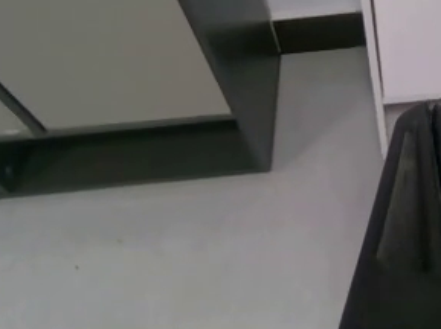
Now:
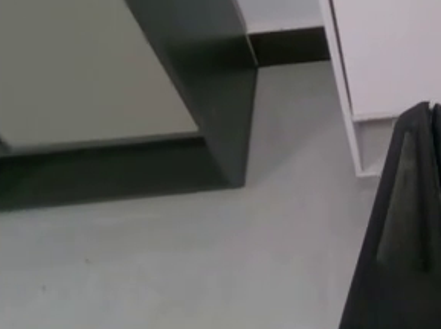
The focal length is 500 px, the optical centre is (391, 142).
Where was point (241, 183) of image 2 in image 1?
[268, 167]
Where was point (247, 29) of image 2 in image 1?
[272, 16]
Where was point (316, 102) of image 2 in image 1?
[340, 89]
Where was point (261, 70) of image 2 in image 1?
[284, 57]
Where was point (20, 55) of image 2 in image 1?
[62, 38]
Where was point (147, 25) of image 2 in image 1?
[186, 7]
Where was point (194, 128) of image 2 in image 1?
[226, 111]
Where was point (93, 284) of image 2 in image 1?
[126, 264]
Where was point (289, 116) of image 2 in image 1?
[313, 102]
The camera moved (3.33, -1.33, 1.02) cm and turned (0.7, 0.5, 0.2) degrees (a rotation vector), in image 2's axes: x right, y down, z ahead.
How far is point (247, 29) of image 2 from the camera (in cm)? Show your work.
In image 1: (272, 16)
Lens distortion: small
Without the rotation = (272, 16) rotated by (-0.7, -0.5, -0.2) degrees = (267, 23)
Shift in x = 267 - 247 = 20 px
Pixels from centre = 267 - 391 = -124 px
Depth = (focal length · move right - pixels from centre · move ahead) / shift = (500 · 3.33 - (-124) · 1.02) / 20 = (1665 - (-126.48)) / 20 = 1791.48 / 20 = 89.6 cm
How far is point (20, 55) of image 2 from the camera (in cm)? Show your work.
In image 1: (62, 38)
Lens distortion: too large to triangulate
Depth ≈ 53.5 cm
